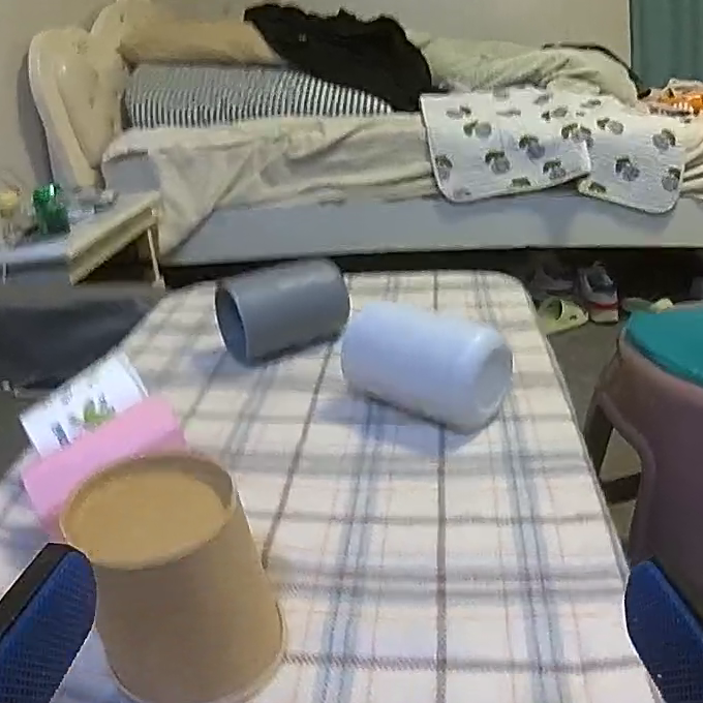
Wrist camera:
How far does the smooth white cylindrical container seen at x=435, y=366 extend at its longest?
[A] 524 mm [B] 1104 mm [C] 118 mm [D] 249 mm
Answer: C
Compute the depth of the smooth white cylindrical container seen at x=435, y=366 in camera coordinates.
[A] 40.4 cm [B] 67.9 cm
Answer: A
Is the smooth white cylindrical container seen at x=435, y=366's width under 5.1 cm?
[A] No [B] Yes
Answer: A
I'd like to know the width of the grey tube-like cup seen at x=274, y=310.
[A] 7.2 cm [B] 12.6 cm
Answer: A
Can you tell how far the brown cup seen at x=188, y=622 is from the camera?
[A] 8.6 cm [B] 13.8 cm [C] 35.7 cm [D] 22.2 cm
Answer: D
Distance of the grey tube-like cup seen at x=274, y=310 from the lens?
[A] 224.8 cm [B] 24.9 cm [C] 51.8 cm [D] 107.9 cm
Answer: C
